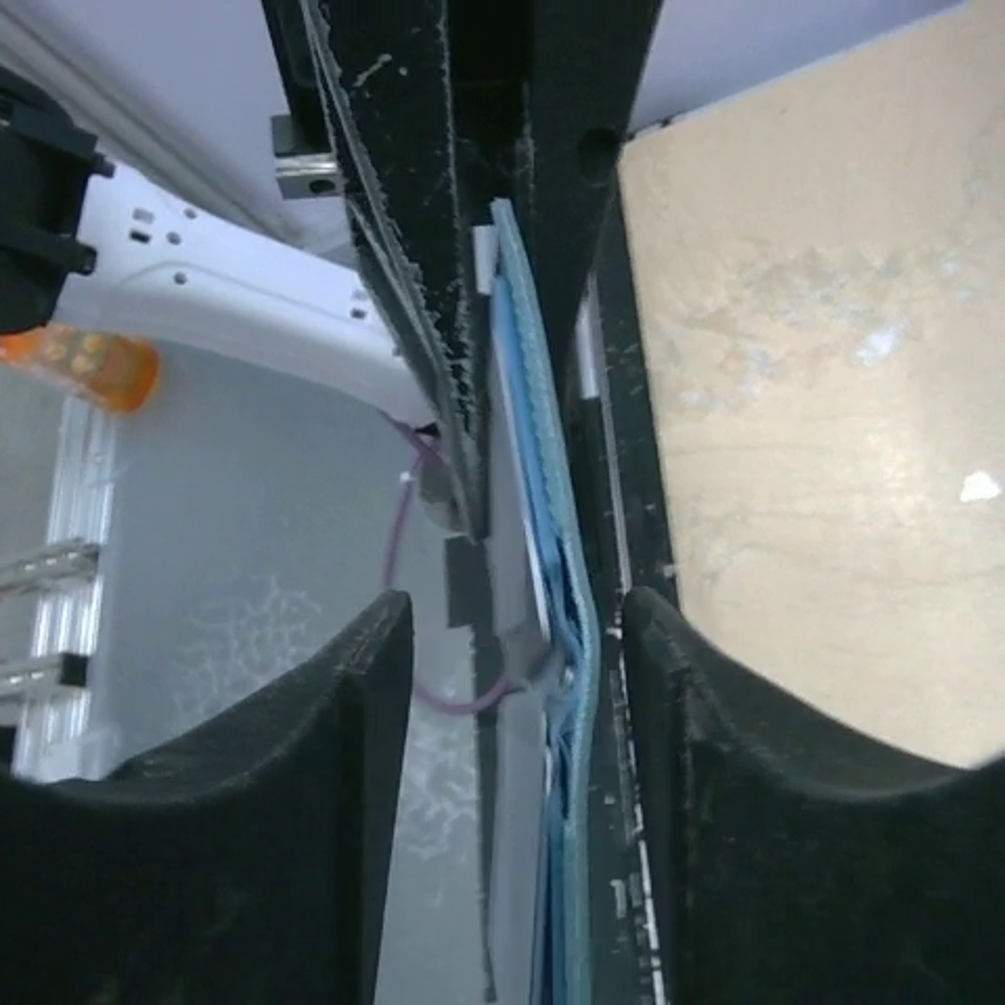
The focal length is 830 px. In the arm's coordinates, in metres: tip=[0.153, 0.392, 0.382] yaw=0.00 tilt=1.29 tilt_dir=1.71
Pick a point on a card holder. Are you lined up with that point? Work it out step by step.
Card holder: pixel (541, 503)
Where the gripper would land if lowered vertically: (811, 748)
Offset right in the picture ≈ 0.015 m, after correcting for the viewing angle (in raw pixels, the point is left of the landing spot)
Offset up in the picture ≈ 0.009 m
Picture right, in the arm's axes = (cos(yaw), sin(yaw)) = (cos(0.00), sin(0.00)) = (1.000, 0.000)
Picture up, in the arm's axes = (-sin(yaw), cos(yaw)) = (0.000, 1.000)
Move = offset right · picture right + offset up · picture up = 0.015 · (1.000, 0.000) + 0.009 · (0.000, 1.000) = (0.015, 0.009) m
New position = tip + move = (0.153, 0.392) + (0.015, 0.009) = (0.168, 0.401) m
Length of the move = √(0.015² + 0.009²) = 0.017 m
Lined up (within 0.02 m)? 0.017 < 0.02, so yes
